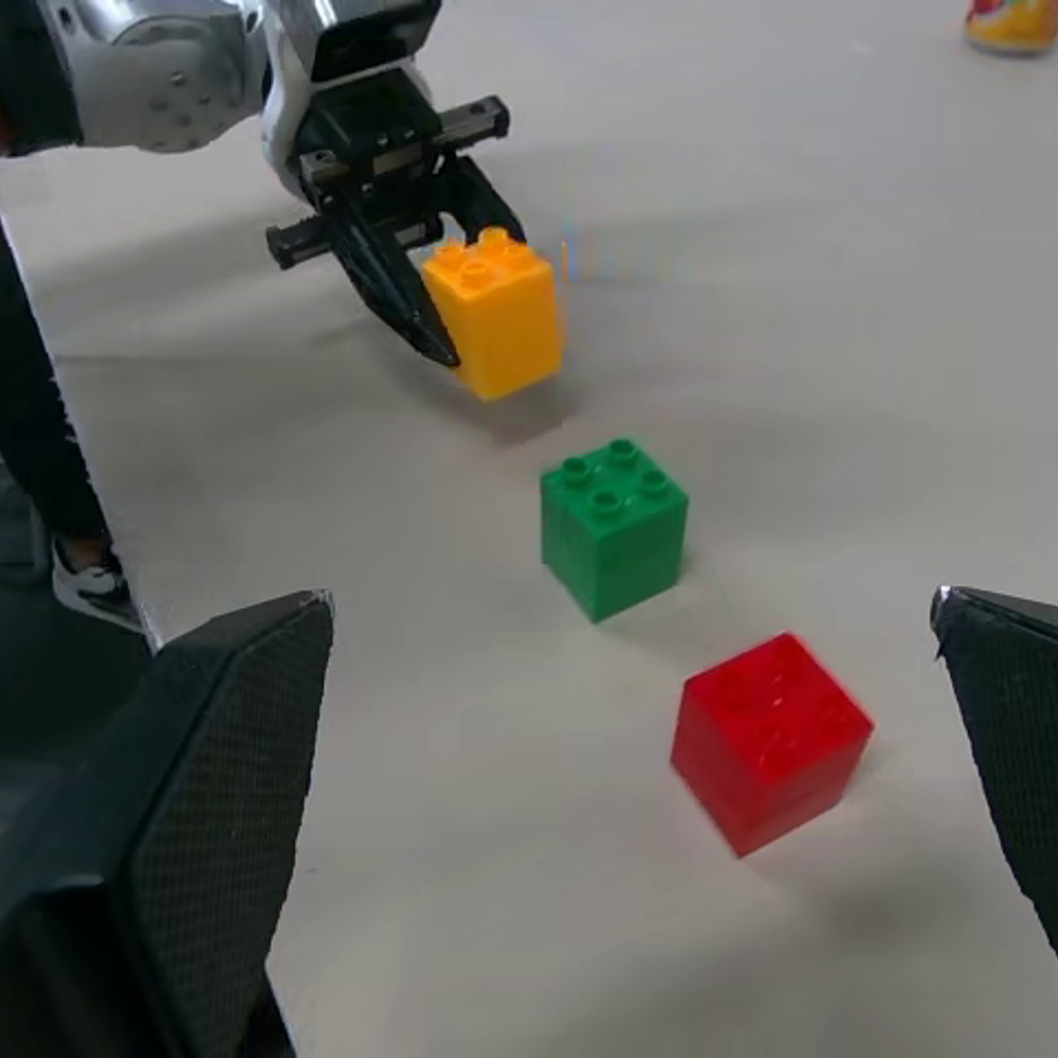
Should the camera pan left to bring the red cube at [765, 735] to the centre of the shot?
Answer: no
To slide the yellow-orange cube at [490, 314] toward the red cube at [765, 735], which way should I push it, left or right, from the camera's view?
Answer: right
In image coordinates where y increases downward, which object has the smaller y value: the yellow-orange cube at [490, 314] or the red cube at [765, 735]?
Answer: the yellow-orange cube
